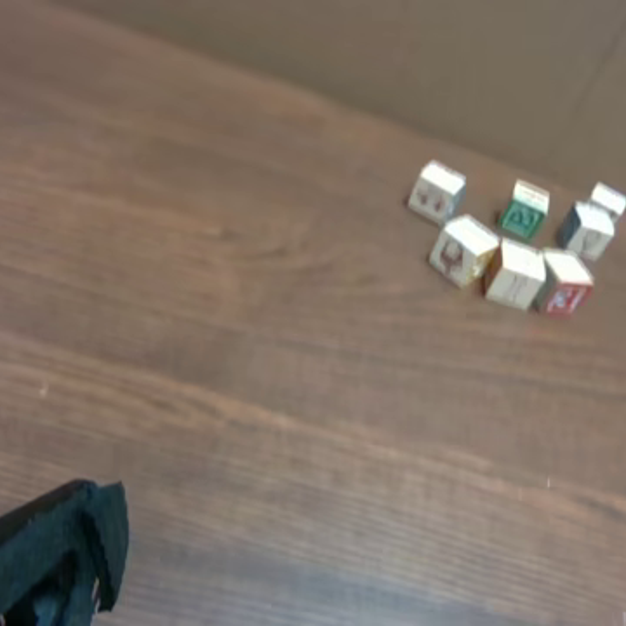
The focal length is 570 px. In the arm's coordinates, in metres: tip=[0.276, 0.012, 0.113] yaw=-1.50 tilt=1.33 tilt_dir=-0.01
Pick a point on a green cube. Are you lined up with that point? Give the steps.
Green cube: at (524, 216)
Going straight down, the gripper lands: below the image
Offset right in the image ≈ 0.147 m
Offset up in the image ≈ 0.336 m
Image right, in the arm's axes = (cos(yaw), sin(yaw)) = (cos(-1.50), sin(-1.50)) = (0.071, -0.997)
Image up, in the arm's axes = (-sin(yaw), cos(yaw)) = (0.997, 0.071)
Move = offset right × image right + offset up × image up = 0.147 × (0.071, -0.997) + 0.336 × (0.997, 0.071) = (0.345, -0.123) m
New position = tip + move = (0.276, 0.012) + (0.345, -0.123) = (0.621, -0.111) m
Distance to move = √(0.345² + (-0.123)²) = 0.366 m
Lined up (within 0.02 m)? 0.366 ≥ 0.02, so no
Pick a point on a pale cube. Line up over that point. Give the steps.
Pale cube: at (439, 188)
Going straight down, the gripper lands: below the image
Offset right in the image ≈ 0.071 m
Offset up in the image ≈ 0.320 m
Image right, in the arm's axes = (cos(yaw), sin(yaw)) = (cos(-1.50), sin(-1.50)) = (0.071, -0.997)
Image up, in the arm's axes = (-sin(yaw), cos(yaw)) = (0.997, 0.071)
Move = offset right × image right + offset up × image up = 0.071 × (0.071, -0.997) + 0.320 × (0.997, 0.071) = (0.324, -0.048) m
New position = tip + move = (0.276, 0.012) + (0.324, -0.048) = (0.600, -0.036) m
Distance to move = √(0.324² + (-0.048)²) = 0.328 m
Lined up to begin with (within 0.02 m)? 0.328 ≥ 0.02, so no
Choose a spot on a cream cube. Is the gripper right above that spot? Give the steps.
Cream cube: at (465, 246)
Going straight down, the gripper lands: below the image
Offset right in the image ≈ 0.084 m
Offset up in the image ≈ 0.250 m
Image right, in the arm's axes = (cos(yaw), sin(yaw)) = (cos(-1.50), sin(-1.50)) = (0.071, -0.997)
Image up, in the arm's axes = (-sin(yaw), cos(yaw)) = (0.997, 0.071)
Move = offset right × image right + offset up × image up = 0.084 × (0.071, -0.997) + 0.250 × (0.997, 0.071) = (0.255, -0.066) m
New position = tip + move = (0.276, 0.012) + (0.255, -0.066) = (0.531, -0.054) m
Distance to move = √(0.255² + (-0.066)²) = 0.263 m
Lined up (within 0.02 m)? 0.263 ≥ 0.02, so no
